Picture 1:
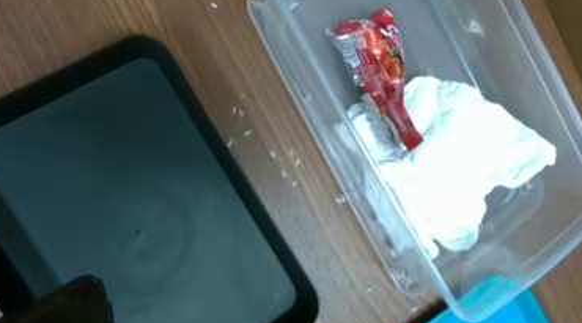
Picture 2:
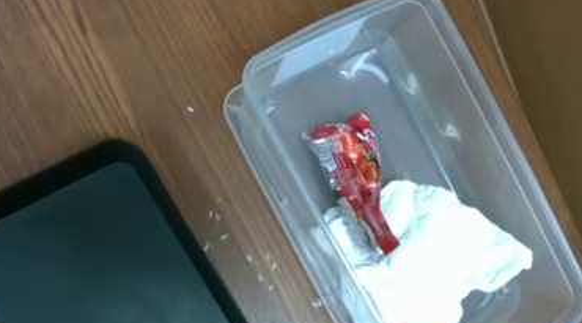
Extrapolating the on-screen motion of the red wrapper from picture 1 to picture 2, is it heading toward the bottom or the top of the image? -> the bottom
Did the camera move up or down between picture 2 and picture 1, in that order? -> down
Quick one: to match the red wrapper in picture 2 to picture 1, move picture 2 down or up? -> up
